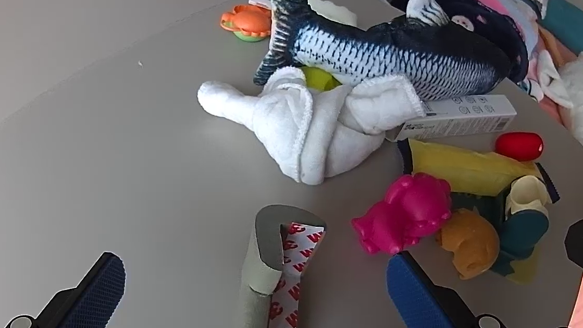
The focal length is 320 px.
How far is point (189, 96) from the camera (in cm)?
26.5
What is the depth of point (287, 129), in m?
0.19
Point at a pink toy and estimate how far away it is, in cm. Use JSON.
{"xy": [413, 209], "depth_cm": 16.7}
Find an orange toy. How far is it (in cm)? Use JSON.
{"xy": [249, 21], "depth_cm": 29.0}
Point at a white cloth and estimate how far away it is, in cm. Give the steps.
Location: (318, 134)
Endpoints: (305, 183), (311, 89)
Apparent span = √((311 − 305)² + (183 − 89)²) = 94 px
Real span ≈ 5.8 cm
Distance from the camera = focal length × real span ÷ apparent span = 320 × 5.8 ÷ 94 = 19.7 cm
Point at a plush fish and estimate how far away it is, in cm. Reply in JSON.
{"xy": [445, 61], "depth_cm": 18.6}
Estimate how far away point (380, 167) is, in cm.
22.4
